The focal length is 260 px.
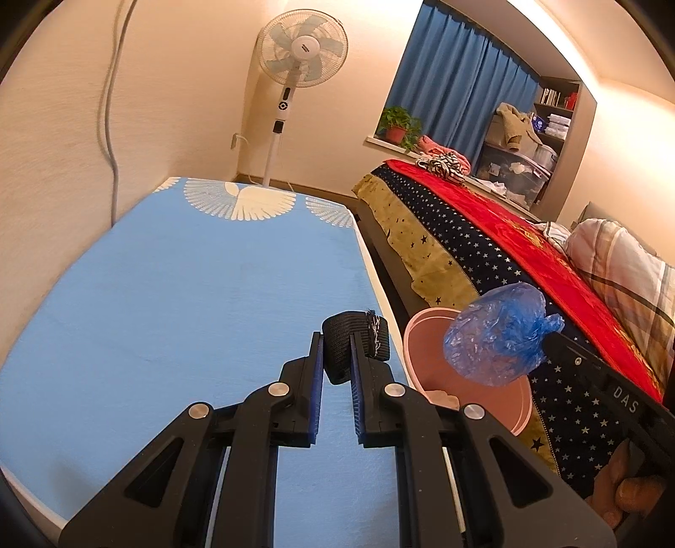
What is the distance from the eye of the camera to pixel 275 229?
47.0 cm

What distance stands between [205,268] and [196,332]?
0.12 metres

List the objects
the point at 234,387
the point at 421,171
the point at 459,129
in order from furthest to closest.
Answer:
the point at 459,129 > the point at 421,171 > the point at 234,387

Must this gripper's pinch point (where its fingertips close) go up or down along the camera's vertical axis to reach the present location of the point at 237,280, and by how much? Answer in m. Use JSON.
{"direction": "up", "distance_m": 0.029}

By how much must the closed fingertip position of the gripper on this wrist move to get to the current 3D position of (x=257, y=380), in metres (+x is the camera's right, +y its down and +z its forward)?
(-0.074, 0.063, 0.090)

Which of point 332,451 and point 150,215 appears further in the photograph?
point 150,215

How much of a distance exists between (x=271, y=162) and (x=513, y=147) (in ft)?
6.74

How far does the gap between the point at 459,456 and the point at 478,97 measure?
2841 mm

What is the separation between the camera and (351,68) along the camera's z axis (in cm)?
117.8

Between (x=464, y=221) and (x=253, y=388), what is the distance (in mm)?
575

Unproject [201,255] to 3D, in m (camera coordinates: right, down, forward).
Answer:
(-0.200, -0.030, 0.345)

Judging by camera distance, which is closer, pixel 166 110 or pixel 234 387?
pixel 234 387

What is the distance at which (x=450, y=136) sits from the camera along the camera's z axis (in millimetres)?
2052

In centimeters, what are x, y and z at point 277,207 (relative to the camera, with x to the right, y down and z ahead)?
(-13.0, -15.0, 54.4)

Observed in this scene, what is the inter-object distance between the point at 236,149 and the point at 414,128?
1.33 metres

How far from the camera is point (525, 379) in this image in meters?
0.33

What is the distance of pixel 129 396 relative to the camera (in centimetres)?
15.4

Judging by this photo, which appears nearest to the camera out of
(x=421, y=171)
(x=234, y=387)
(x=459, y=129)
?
(x=234, y=387)

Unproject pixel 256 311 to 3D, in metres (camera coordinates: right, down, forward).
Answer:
(-0.096, 0.042, 0.295)

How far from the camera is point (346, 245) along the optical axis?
0.47 m

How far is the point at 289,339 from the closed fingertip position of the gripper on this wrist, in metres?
0.16

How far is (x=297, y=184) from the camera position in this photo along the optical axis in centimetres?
157.9

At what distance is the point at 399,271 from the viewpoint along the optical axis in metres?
0.82

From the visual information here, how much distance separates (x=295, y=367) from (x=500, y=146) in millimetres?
2672

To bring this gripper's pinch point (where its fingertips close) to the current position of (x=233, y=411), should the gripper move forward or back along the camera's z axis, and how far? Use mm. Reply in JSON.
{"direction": "back", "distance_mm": 60}

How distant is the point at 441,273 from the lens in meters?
0.60
